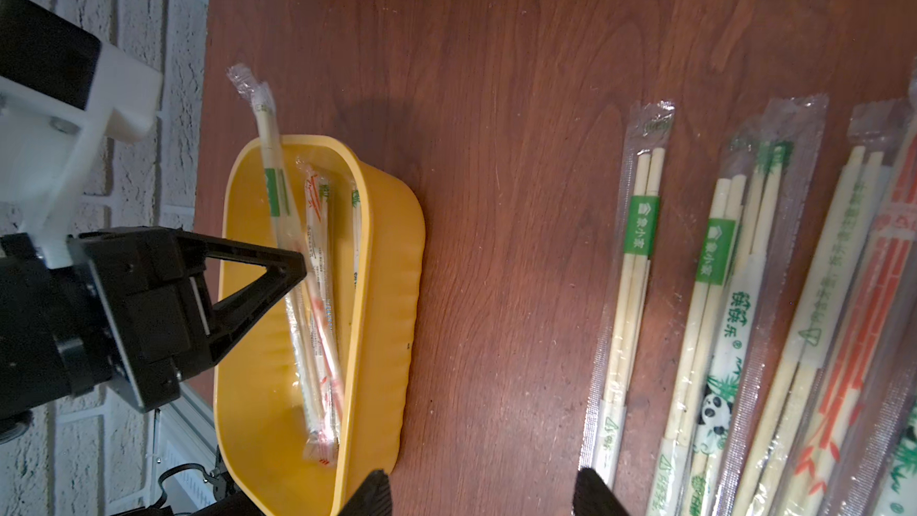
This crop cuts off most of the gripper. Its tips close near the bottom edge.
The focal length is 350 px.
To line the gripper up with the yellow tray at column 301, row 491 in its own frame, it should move 14.4 cm to the left and 15.7 cm down.
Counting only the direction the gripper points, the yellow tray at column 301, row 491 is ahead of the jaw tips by 11.3 cm.
